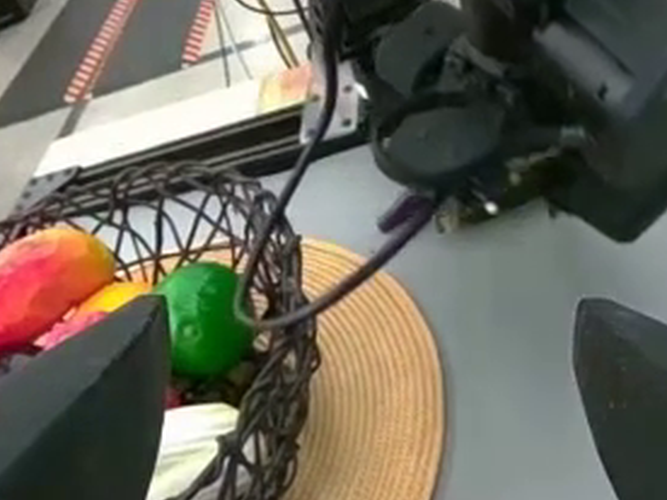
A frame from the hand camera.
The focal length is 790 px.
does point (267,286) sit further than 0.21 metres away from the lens yes
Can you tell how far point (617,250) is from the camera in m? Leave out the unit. 0.469
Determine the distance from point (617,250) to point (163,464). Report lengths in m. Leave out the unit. 0.284
